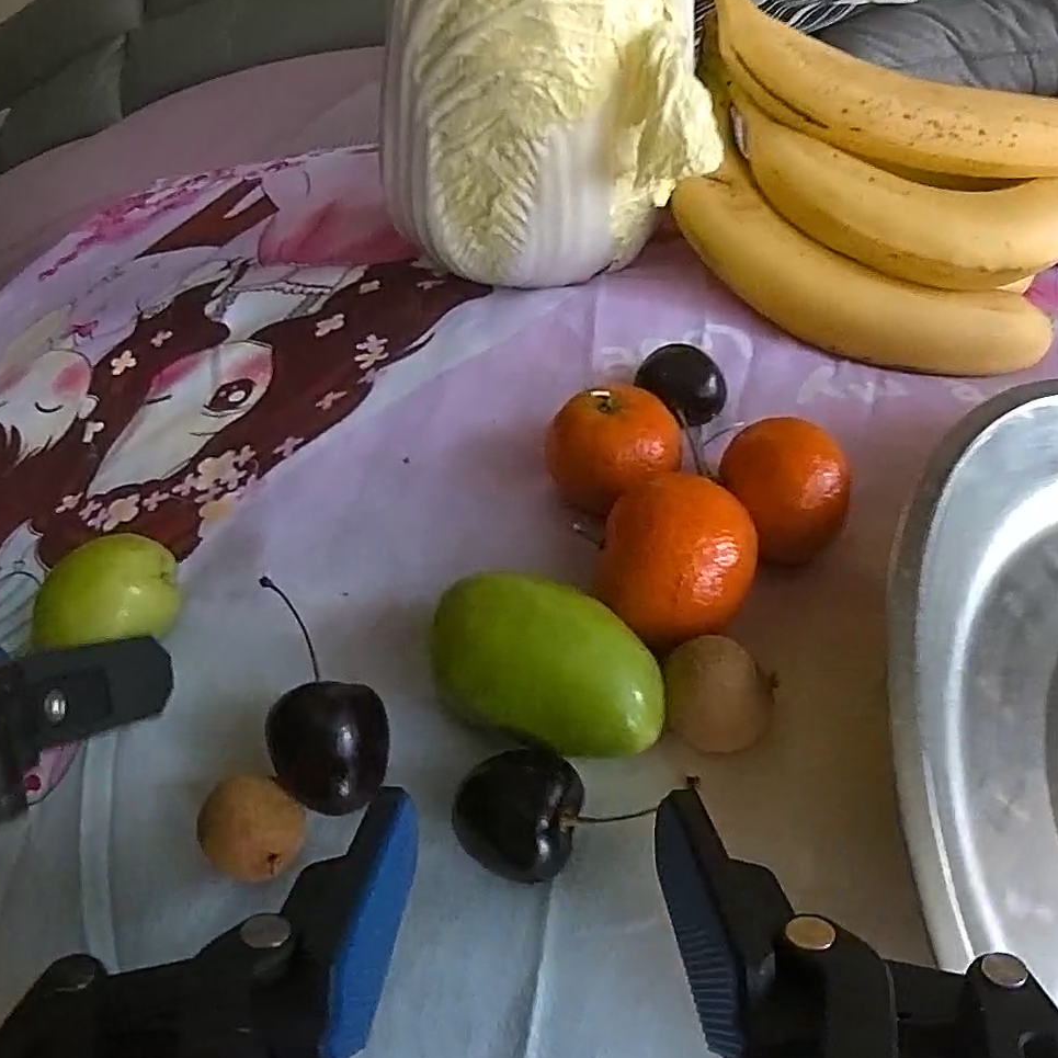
**Is the oblong green fruit at pixel (531, 658) too wide to fit in a gripper that opens to 1.5 cm? True or false?**
True

**Can you tell me if the dark cherry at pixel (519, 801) is too wide for a gripper that opens to 1.3 cm? True or false?**
True

**What is the camera-frame offset (left/right, up/down, forward/back) of the oblong green fruit at pixel (531, 658) relative to the dark cherry at pixel (519, 801)? Measure in centimeters. A rough figure will do.**
0 to the right, 3 up, 1 forward

